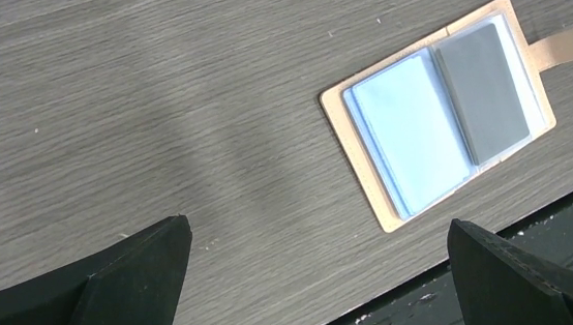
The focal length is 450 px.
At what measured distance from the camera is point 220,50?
0.869 feet

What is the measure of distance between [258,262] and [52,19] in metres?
0.176

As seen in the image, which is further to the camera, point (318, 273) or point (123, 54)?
point (318, 273)

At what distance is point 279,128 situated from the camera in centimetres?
27.6

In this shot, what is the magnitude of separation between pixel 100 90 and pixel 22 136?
0.046m

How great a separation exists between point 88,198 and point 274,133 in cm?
11.0

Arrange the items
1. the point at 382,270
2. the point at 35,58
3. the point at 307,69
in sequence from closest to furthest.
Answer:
the point at 35,58 → the point at 307,69 → the point at 382,270

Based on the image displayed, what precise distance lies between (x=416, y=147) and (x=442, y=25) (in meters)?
0.086

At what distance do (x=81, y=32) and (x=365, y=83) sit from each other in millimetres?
163

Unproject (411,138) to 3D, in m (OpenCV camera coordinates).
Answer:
(0.082, -0.016, 0.287)

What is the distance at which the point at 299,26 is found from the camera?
274mm

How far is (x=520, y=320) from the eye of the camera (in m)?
0.090

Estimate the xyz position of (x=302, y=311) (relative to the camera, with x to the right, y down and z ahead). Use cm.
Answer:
(1.1, 9.6, 28.8)

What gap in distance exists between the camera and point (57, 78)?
0.248m

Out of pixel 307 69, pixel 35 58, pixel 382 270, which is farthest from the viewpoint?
pixel 382 270

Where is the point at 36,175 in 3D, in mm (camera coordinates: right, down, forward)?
(-132, 7, 249)

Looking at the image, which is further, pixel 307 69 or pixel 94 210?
pixel 307 69

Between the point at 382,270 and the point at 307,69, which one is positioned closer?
the point at 307,69

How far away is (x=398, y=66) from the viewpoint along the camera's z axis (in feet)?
0.930

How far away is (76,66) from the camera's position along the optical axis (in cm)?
24.9

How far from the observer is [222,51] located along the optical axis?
265mm

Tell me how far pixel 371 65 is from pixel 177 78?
12.0 cm

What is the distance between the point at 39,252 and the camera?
25.2cm
